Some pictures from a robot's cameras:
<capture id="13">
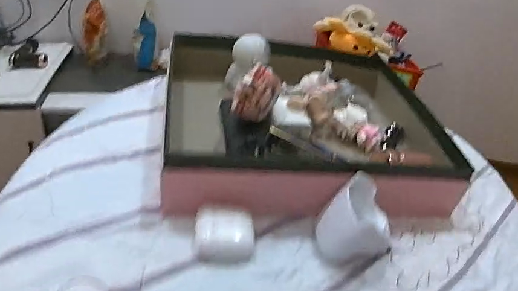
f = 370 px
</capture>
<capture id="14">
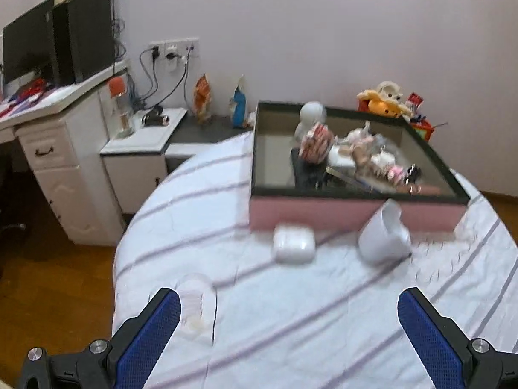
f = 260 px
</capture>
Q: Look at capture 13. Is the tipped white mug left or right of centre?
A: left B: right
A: B: right
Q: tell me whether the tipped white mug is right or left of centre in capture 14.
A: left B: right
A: B: right
